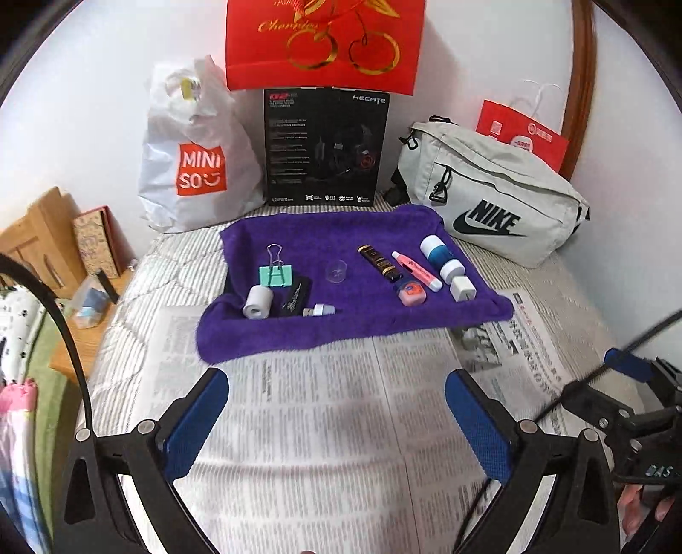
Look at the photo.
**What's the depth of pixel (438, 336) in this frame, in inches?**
~11.8 in

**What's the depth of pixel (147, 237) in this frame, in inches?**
~22.5 in

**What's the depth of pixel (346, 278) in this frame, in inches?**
~13.8 in

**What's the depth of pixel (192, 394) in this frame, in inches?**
~3.2 in

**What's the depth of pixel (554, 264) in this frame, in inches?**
~17.5 in

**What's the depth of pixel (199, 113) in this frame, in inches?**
~9.7 in

